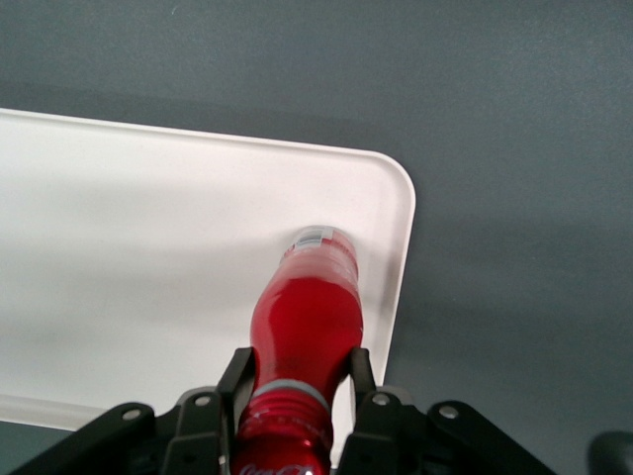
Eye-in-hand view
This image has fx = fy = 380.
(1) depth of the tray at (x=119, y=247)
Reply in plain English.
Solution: Close to 29.7 cm.
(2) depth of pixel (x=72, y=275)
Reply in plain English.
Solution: Close to 30.6 cm.
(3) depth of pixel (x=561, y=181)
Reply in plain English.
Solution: Close to 26.7 cm.
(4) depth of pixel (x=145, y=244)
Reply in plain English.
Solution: Close to 29.5 cm.
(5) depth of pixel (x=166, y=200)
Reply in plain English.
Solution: Close to 28.5 cm.
